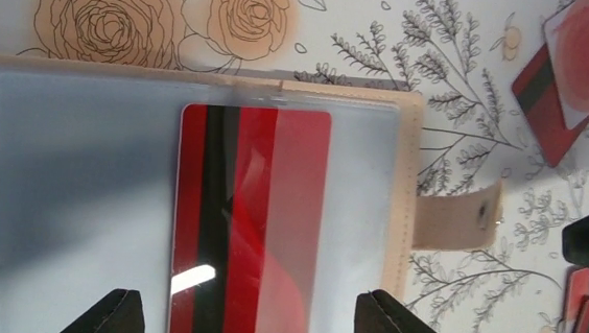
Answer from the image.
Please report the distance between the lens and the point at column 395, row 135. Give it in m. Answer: around 0.168 metres
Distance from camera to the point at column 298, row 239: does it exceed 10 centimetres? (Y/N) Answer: Y
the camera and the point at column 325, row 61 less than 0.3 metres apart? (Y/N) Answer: Y
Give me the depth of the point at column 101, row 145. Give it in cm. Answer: around 11.4 centimetres
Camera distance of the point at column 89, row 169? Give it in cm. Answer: around 11.3 centimetres
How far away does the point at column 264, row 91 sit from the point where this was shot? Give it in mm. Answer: around 139 millimetres
